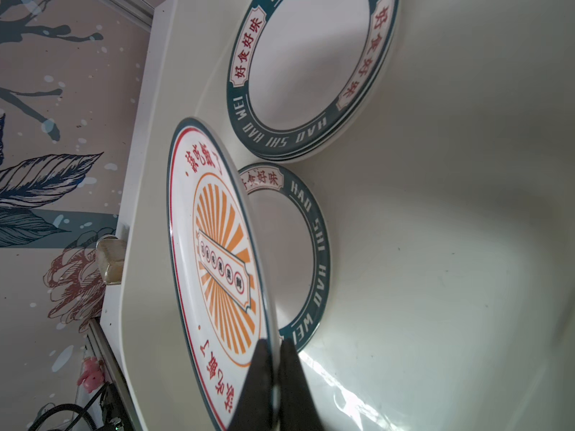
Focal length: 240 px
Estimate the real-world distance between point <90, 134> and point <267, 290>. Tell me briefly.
The distance separating point <90, 134> and point <267, 290> is roughly 66.8 cm.
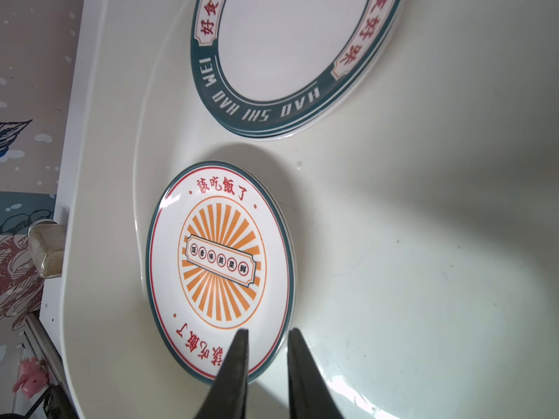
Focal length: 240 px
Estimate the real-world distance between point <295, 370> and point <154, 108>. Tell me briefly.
The distance separating point <295, 370> and point <154, 108> is roughly 23.9 cm.
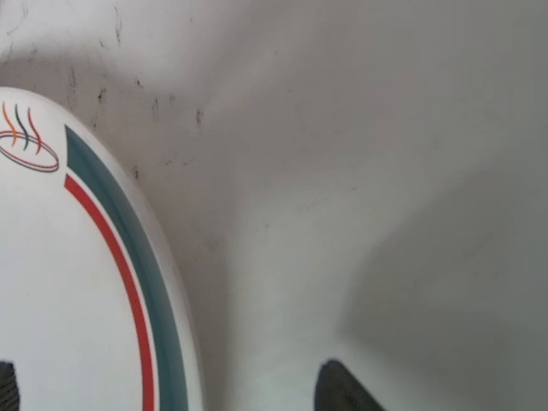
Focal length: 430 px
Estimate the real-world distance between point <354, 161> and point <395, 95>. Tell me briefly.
The distance separating point <354, 161> and point <395, 95> is roughly 1.8 cm.
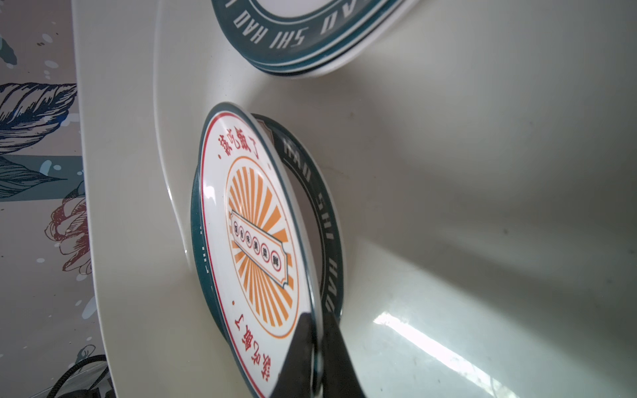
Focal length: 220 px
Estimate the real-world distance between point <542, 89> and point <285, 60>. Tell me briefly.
The distance separating point <542, 89> and point <285, 60> is roughly 10.5 cm.
